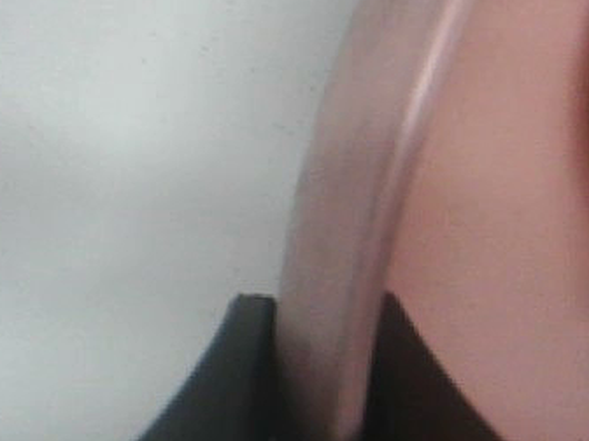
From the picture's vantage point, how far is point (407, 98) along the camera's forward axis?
8.7 centimetres

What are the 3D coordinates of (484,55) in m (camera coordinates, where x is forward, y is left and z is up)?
(0.128, -0.028, 0.025)

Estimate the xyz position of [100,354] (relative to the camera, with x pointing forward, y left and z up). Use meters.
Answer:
(0.189, 0.041, -0.028)

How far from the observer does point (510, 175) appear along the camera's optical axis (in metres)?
0.138

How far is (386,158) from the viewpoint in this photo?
0.289 feet

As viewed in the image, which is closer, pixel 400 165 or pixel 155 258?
pixel 400 165

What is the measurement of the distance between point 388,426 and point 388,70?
36 mm

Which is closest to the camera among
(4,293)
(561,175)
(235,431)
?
(235,431)

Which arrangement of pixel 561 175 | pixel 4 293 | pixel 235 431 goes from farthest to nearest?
pixel 4 293
pixel 561 175
pixel 235 431

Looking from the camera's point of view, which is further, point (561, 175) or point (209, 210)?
point (209, 210)

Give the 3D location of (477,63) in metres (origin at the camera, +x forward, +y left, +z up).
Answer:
(0.128, -0.027, 0.023)

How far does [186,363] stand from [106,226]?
0.038 metres

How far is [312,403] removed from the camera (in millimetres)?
95

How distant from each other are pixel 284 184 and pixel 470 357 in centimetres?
6.5

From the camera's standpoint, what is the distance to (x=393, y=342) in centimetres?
10.5

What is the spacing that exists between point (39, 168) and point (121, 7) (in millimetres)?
35

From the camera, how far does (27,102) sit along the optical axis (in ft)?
0.549

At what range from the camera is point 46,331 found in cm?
18.2

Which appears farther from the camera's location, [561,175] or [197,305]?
[197,305]

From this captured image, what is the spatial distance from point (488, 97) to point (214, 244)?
0.080 m

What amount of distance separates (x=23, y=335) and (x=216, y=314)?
0.133ft

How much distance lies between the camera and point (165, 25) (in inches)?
6.85

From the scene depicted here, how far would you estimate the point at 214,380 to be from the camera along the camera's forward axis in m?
0.095
